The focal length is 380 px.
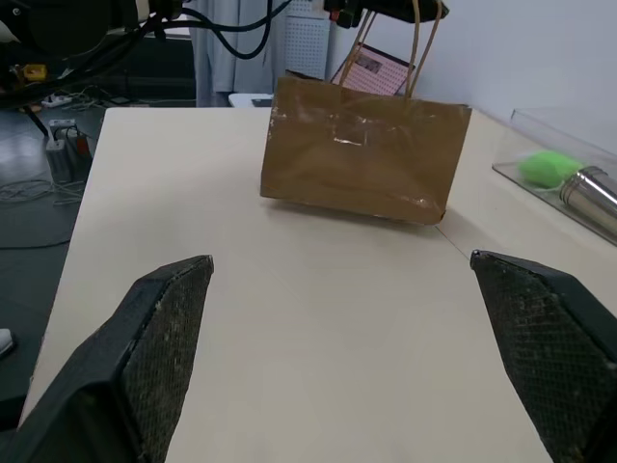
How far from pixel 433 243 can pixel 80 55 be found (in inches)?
14.42

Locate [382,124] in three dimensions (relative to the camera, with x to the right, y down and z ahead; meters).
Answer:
(0.082, -0.111, 0.401)

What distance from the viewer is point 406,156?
1.334 ft

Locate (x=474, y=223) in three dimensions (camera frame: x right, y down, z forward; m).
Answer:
(0.206, -0.009, 0.457)

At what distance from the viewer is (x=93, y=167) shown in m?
0.48

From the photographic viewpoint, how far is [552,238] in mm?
446

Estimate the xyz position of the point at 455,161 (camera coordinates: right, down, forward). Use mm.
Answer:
(159, -73, 399)

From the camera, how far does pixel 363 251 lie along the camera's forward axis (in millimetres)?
391

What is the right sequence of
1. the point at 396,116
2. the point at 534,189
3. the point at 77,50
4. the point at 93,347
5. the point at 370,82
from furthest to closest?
the point at 370,82
the point at 534,189
the point at 396,116
the point at 77,50
the point at 93,347

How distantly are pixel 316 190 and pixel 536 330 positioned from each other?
1.149ft

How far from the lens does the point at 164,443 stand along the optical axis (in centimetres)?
7.1

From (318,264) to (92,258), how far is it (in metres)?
0.21

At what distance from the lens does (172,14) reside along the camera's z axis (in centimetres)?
32.4

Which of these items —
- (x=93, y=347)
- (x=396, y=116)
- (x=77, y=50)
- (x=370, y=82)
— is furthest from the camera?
(x=370, y=82)

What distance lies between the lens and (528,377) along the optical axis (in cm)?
7.6

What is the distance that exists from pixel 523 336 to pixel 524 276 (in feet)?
0.04

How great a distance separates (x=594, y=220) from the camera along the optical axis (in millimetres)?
463

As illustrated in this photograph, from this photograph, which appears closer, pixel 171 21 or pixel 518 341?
pixel 518 341

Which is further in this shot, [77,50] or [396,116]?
[396,116]

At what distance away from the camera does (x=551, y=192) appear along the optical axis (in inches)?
20.23

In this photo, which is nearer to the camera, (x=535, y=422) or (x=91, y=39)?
(x=535, y=422)

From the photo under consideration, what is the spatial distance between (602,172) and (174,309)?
0.56 metres

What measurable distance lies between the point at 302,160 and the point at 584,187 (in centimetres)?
36.3
